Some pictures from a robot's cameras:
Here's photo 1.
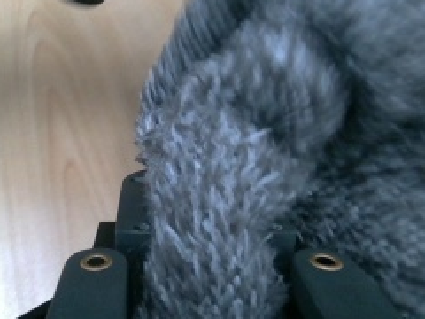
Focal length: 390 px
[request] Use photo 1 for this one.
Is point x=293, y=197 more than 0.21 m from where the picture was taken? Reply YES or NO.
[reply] NO.
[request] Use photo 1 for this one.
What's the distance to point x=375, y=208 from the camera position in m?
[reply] 0.099
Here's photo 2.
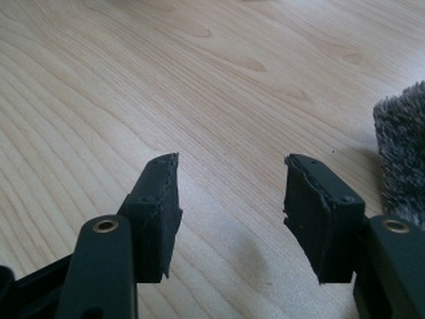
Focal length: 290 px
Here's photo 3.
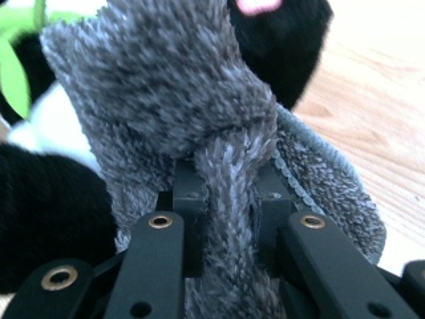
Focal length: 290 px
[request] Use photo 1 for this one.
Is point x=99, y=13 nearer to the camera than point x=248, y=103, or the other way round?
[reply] point x=248, y=103
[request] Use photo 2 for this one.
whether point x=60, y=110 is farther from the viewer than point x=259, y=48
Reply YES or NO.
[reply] NO.
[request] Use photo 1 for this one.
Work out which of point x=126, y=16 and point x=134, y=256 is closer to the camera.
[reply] point x=134, y=256
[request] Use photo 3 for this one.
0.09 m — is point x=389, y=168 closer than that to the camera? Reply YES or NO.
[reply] NO.
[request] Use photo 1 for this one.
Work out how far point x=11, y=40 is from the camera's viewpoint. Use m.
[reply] 0.223
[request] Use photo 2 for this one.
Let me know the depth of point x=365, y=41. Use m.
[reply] 0.221
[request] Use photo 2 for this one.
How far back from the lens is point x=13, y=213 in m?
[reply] 0.138
